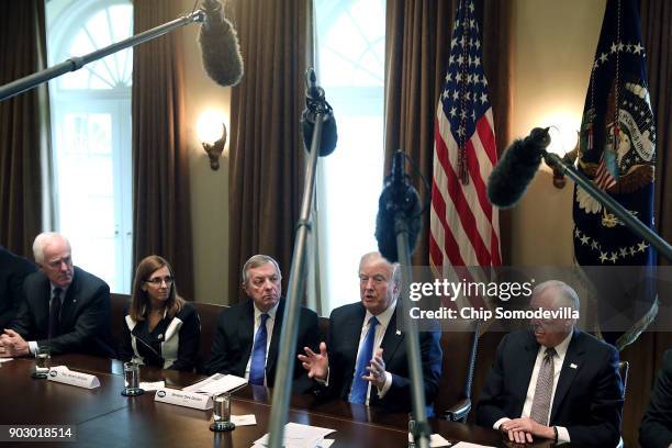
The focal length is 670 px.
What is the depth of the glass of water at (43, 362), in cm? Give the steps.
Edge pixels: (44, 349), (40, 378)
Physical size parallel to the image plane ≈ 14.0 cm
Size in the image = √((44 - 40)² + (378 - 349)²) = 29 px
Distance = focal length · physical size / size in the image = 670 · 14.0 / 29 = 323.4 cm
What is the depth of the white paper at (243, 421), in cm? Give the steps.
Edge pixels: (230, 420), (256, 419)
Physical size parallel to the image plane ≈ 9.5 cm
Size in the image = √((256 - 230)² + (420 - 419)²) = 26 px
Distance = focal length · physical size / size in the image = 670 · 9.5 / 26 = 244.8 cm
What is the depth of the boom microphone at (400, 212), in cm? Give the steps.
Edge pixels: (402, 151), (392, 262)
Physical size parallel to the image plane ≈ 19.5 cm
Size in the image = √((402 - 392)² + (262 - 151)²) = 111 px
Distance = focal length · physical size / size in the image = 670 · 19.5 / 111 = 117.7 cm
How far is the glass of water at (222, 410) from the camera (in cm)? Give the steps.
Edge pixels: (217, 395), (223, 431)
Physical size parallel to the image plane ≈ 13.4 cm
Size in the image = √((223 - 217)² + (431 - 395)²) = 36 px
Distance = focal length · physical size / size in the image = 670 · 13.4 / 36 = 249.4 cm
